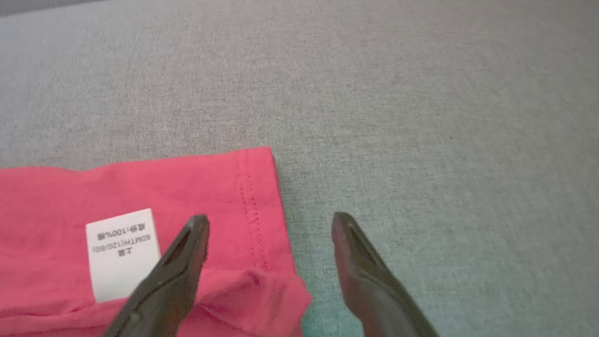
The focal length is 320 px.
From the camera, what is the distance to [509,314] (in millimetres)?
143

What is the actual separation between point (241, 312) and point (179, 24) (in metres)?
0.232

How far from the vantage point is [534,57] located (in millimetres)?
235

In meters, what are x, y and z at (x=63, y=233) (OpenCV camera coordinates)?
(-0.118, 0.033, 0.147)

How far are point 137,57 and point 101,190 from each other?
0.400 feet

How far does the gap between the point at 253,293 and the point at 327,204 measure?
0.059 metres

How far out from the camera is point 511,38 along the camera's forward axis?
0.247 metres

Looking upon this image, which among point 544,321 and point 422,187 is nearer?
point 544,321

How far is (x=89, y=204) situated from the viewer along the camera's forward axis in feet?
0.506

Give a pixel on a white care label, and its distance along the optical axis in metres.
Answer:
[122,254], 0.140 metres

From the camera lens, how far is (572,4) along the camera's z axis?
281 mm

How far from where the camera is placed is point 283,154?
184 mm

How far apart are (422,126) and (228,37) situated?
0.156m

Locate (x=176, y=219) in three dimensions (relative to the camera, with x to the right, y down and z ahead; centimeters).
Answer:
(-6.1, 2.5, 15.3)

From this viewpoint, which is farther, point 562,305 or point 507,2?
point 507,2

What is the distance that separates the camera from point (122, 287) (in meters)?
0.131

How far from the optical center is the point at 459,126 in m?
0.198

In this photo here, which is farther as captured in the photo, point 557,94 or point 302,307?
point 557,94
